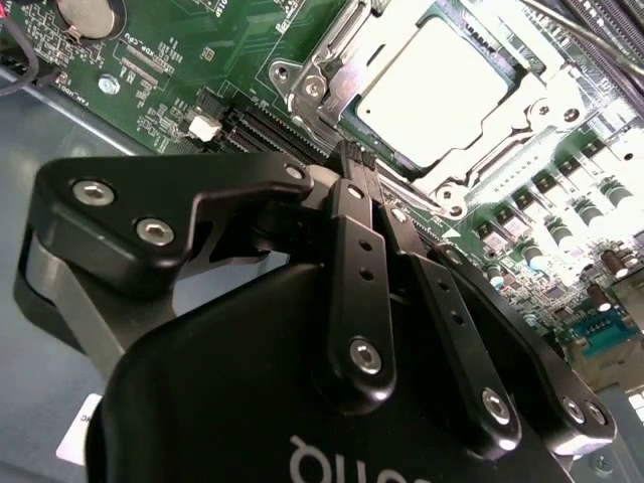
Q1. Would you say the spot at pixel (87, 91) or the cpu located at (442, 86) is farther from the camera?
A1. spot at pixel (87, 91)

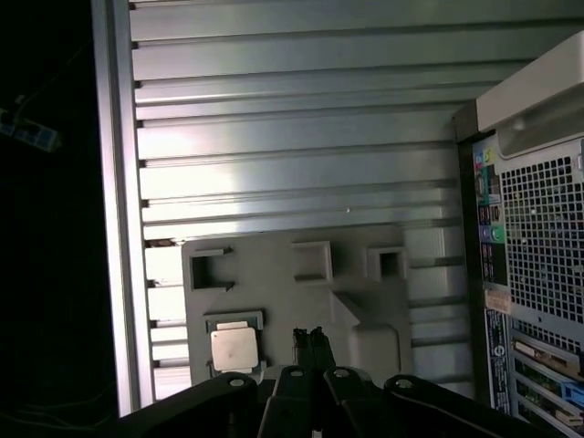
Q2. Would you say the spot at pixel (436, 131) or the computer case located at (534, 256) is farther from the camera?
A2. spot at pixel (436, 131)

